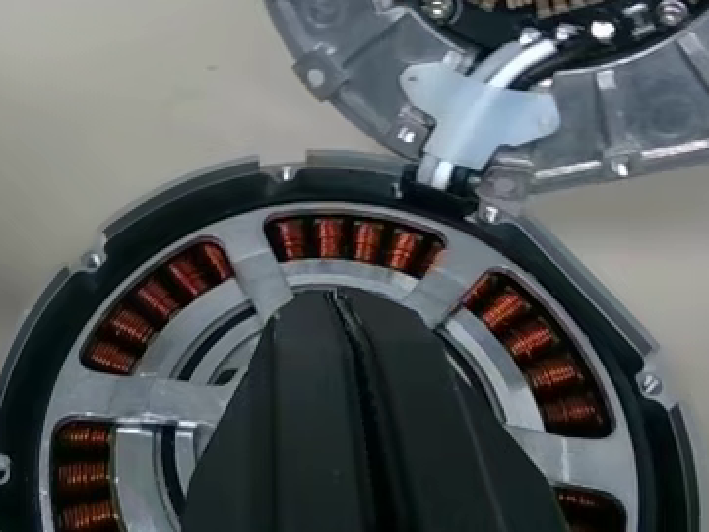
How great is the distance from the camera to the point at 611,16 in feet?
0.36

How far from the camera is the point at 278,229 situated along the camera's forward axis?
0.11 metres

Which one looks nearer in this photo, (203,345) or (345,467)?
(345,467)

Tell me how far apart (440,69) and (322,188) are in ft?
0.08

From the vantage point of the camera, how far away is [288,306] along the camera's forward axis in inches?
3.55

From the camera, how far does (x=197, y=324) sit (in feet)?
0.36

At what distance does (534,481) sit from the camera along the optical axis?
0.225 ft

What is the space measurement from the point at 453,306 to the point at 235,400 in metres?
0.04

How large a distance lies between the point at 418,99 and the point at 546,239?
27 millimetres

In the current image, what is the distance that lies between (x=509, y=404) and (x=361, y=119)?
4.6 cm

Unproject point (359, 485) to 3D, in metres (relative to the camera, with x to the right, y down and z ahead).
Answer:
(0.000, 0.018, 0.065)

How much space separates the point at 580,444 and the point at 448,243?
31 mm

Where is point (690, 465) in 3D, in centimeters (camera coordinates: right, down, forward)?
(4.2, 2.5, 10.7)

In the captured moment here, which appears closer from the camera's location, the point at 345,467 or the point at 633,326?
the point at 345,467

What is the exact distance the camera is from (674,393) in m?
0.11

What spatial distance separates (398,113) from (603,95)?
1.10 inches

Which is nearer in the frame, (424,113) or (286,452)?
(286,452)

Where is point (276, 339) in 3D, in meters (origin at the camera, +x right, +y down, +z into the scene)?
(-0.008, 0.008, 0.082)

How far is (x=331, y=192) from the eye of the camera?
11.6 centimetres

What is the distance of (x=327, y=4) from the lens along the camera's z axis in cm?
11.4

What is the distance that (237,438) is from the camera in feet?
0.23
